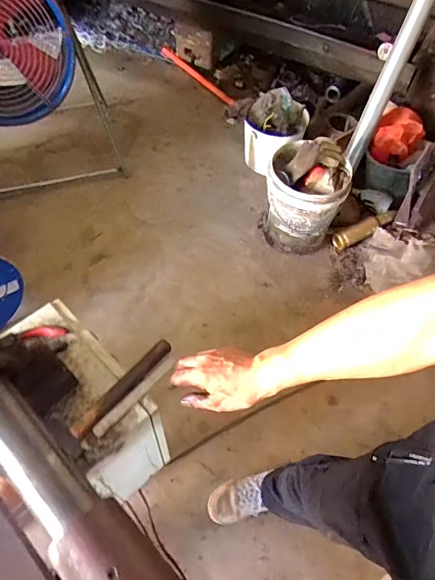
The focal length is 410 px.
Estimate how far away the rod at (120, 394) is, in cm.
69.3
